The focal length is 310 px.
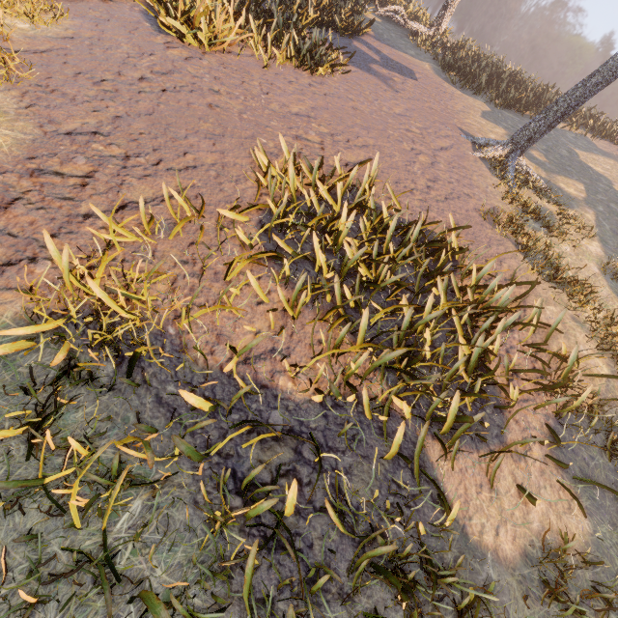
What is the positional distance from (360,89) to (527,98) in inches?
517

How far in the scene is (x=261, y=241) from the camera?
4.68 meters

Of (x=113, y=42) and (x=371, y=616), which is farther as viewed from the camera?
(x=113, y=42)

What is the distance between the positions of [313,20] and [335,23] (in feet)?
4.16

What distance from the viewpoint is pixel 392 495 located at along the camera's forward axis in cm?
344

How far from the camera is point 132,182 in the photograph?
4.84 meters

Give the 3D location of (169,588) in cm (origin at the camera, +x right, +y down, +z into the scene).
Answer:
(-105, 210, 232)

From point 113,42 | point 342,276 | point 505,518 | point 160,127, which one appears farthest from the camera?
point 113,42

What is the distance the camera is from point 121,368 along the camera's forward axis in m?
3.20

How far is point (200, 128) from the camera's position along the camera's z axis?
6145 millimetres

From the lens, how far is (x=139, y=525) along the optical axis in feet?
8.44

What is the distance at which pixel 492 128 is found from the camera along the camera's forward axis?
13.9m

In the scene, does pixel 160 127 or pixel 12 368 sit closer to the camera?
pixel 12 368

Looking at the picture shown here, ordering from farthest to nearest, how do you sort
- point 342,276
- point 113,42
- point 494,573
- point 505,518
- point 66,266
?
point 113,42 → point 342,276 → point 505,518 → point 494,573 → point 66,266

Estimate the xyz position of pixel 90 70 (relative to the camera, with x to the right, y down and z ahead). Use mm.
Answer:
(-4540, -4961, 6414)

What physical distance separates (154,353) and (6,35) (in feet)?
26.9

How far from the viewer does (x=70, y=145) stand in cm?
501

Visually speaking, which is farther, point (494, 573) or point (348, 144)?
point (348, 144)

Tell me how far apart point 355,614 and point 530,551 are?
2.35 meters

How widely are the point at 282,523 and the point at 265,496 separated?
26 cm

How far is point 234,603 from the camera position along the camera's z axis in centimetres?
252

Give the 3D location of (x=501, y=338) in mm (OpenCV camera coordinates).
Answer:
(3548, 542, 5691)

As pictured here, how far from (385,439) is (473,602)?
5.26 feet
